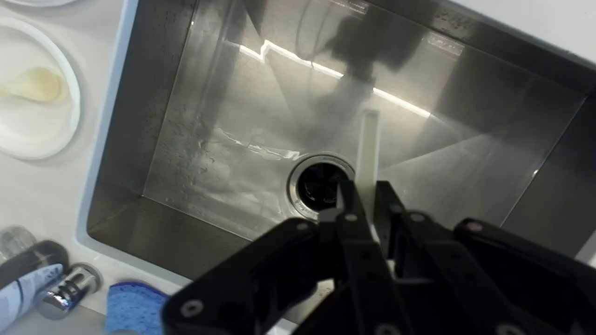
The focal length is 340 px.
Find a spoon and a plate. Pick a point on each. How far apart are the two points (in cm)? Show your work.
Spoon: at (39, 84), depth ≈ 37.4 cm
Plate: at (46, 139), depth ≈ 39.4 cm
Difference in the image plane ≈ 5.8 cm
Depth difference = 39.4 − 37.4 = 2.0 cm
Total distance = √(difference in the image plane² + depth difference²) = √(5.8² + 2.0²) = 6.1 cm
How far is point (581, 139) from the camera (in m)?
0.460
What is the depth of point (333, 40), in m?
0.498
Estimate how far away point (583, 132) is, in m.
0.461
